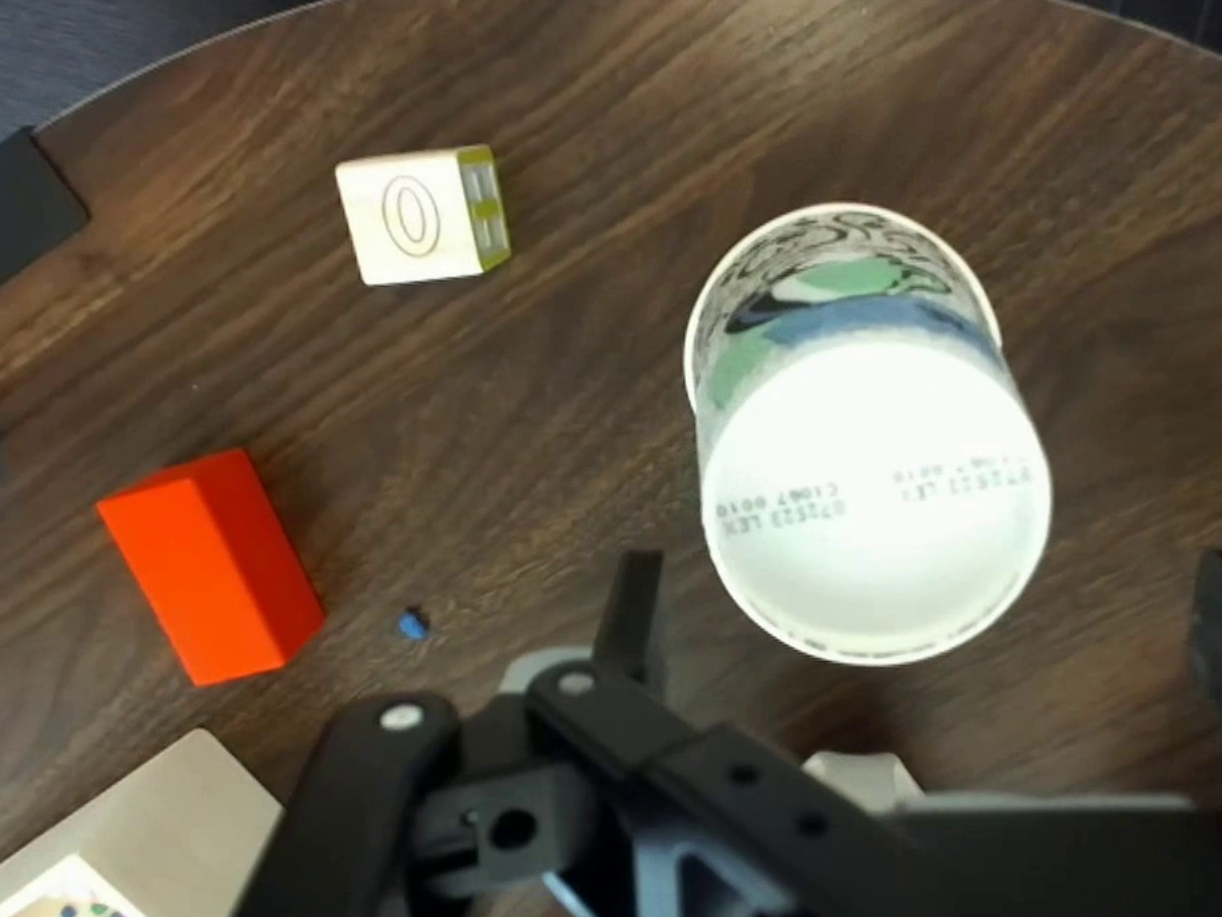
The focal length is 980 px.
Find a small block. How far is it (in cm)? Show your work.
Position in the image: (422, 214)
Edges: (347, 228), (503, 205)
Span in pixels = √((503 - 347)² + (228 - 205)²) = 158 px
Real span ≈ 3.9 cm
Depth = focal length × real span / span in pixels = 980 × 3.9 / 158 = 24.2 cm
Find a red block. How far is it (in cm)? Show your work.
Position in the image: (211, 569)
Edges: (166, 469), (266, 671)
Span in pixels = √((266 - 166)² + (671 - 469)²) = 225 px
Real span ≈ 6.3 cm
Depth = focal length × real span / span in pixels = 980 × 6.3 / 225 = 27.4 cm
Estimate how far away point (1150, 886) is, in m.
0.084
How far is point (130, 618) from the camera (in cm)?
30.8
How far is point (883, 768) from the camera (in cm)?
27.9
